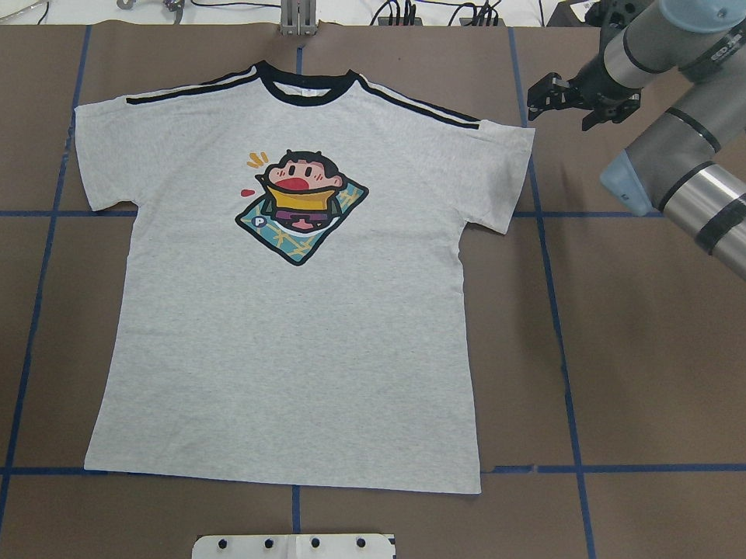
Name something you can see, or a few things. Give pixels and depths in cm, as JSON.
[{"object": "aluminium frame post", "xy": [298, 17], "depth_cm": 99.2}]
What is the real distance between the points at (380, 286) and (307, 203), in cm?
18.7
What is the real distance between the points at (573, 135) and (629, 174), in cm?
35.3
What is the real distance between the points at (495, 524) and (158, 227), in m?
0.666
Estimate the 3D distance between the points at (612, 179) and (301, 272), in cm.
44.5
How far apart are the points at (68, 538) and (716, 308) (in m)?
1.011
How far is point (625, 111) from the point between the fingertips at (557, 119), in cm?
10.1
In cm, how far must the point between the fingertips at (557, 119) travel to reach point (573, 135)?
10.8
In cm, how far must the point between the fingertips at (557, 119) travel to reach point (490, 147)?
11.3
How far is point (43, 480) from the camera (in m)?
0.747
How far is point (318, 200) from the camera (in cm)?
90.5
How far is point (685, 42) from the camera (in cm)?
59.7
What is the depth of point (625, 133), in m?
0.968
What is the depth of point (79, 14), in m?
1.185
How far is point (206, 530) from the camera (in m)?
0.729
